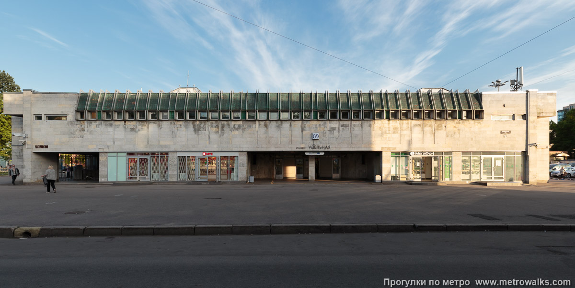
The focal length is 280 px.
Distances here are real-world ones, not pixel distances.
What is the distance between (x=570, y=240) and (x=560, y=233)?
107 centimetres

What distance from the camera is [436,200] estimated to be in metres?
13.3

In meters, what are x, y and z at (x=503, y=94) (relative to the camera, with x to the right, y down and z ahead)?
(20.12, -4.62, 26.41)

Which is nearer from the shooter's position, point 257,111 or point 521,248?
point 521,248

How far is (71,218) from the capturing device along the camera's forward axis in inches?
348

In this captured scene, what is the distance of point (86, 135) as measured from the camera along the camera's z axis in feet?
84.2

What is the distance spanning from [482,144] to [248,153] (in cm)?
2216

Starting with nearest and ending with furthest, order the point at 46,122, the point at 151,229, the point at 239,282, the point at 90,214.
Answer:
the point at 239,282
the point at 151,229
the point at 90,214
the point at 46,122

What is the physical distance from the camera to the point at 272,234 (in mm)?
7668

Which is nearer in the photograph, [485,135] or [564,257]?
[564,257]

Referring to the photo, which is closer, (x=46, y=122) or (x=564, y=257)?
(x=564, y=257)

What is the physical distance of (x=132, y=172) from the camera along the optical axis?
85.2 ft

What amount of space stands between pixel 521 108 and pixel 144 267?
32.6 metres

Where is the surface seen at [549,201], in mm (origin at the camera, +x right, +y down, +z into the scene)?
(12123, 2673, 13117)

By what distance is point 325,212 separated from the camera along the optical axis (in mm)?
10031

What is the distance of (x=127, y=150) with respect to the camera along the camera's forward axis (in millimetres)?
25922

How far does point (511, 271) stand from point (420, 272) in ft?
5.24

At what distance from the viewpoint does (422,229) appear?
7941mm

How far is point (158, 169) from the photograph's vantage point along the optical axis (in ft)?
85.7

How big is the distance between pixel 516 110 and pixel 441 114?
6698mm

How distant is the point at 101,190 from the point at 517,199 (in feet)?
77.0

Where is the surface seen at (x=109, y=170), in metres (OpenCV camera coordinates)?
(-16.28, 2.43, 25.84)

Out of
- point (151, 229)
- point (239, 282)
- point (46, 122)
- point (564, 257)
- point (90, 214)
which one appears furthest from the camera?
point (46, 122)
